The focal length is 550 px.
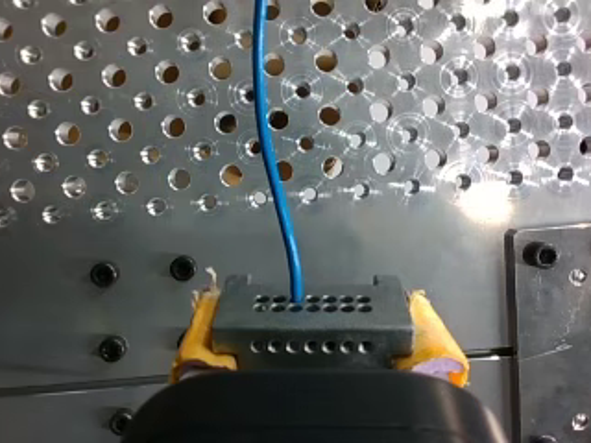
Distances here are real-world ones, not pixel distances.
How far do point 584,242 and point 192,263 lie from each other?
0.502 feet

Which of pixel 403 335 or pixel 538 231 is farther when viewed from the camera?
pixel 538 231

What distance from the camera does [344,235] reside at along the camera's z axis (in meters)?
0.220

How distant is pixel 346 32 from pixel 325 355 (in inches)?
5.65

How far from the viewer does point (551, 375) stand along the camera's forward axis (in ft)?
0.726

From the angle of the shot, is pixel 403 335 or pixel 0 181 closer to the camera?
pixel 403 335

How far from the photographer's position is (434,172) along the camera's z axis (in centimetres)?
21.8

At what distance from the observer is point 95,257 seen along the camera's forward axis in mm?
220

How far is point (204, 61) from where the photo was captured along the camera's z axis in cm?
21.3

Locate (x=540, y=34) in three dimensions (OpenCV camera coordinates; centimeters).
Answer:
(9.3, -7.1, 21.3)

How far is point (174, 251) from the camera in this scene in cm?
22.0

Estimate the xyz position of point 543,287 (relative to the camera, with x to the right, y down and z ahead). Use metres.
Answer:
(0.098, 0.026, 0.217)

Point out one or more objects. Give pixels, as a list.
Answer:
- black connector (313,320)

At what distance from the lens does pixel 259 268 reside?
221mm

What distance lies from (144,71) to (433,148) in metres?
0.114

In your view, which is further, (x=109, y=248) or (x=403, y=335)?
(x=109, y=248)

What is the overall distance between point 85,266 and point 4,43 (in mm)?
89

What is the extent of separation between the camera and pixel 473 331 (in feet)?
0.735
